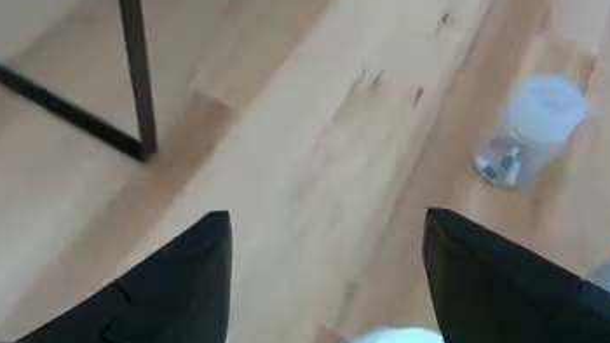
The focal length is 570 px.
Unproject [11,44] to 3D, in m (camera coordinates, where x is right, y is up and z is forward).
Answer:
(-0.176, 0.076, 0.324)

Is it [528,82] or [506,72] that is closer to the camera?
[528,82]

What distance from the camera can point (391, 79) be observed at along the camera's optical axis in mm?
355

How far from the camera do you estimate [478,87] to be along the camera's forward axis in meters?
0.362

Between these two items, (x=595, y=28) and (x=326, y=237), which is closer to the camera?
(x=326, y=237)

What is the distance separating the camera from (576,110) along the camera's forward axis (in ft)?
0.919

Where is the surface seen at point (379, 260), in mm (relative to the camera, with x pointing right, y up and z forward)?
(37, -44, 288)

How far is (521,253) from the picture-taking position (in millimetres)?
87

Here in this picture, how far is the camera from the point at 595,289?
0.245 ft

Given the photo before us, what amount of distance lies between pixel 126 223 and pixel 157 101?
3.07 inches

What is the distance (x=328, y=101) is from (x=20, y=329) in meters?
0.201

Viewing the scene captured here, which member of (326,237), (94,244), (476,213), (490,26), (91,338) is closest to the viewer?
(91,338)

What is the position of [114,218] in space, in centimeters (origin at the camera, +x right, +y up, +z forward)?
(-9.5, -2.3, 27.7)

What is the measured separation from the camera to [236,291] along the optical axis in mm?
268

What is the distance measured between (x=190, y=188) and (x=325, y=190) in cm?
7.1

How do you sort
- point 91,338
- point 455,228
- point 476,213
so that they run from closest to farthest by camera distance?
point 91,338
point 455,228
point 476,213

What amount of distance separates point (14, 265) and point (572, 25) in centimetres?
39.1

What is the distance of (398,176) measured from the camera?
317 millimetres

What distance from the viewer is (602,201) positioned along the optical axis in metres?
0.329

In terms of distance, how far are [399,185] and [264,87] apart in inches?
3.87

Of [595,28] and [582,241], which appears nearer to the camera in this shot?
[582,241]

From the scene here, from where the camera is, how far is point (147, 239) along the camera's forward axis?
27.5 cm

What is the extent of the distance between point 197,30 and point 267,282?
0.171 meters
